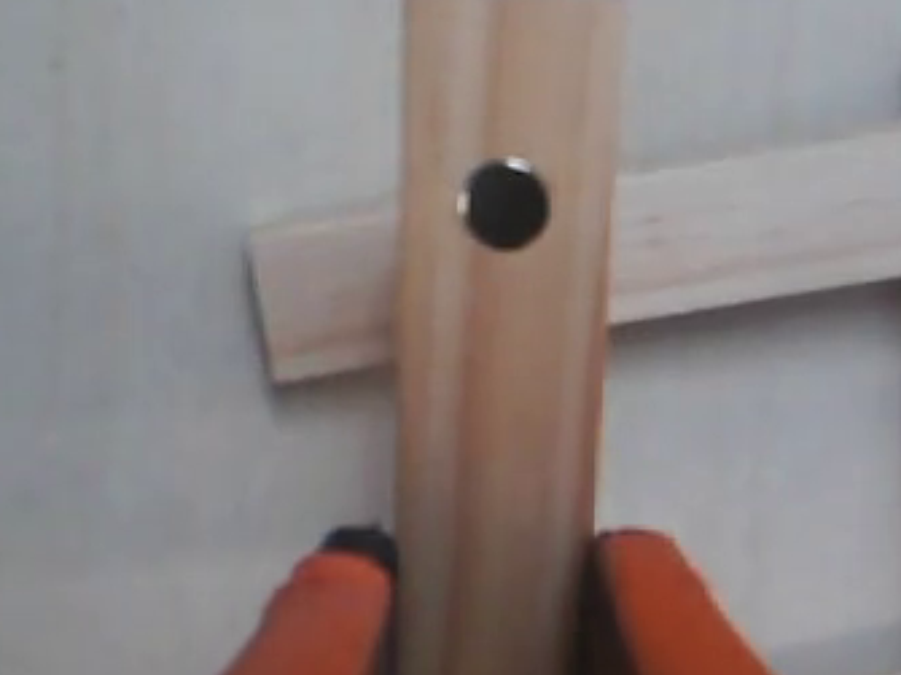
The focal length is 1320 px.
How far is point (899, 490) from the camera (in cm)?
18.2
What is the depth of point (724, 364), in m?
0.17
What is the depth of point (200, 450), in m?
0.16
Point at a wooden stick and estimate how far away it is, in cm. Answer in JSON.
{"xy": [512, 73], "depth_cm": 9.5}
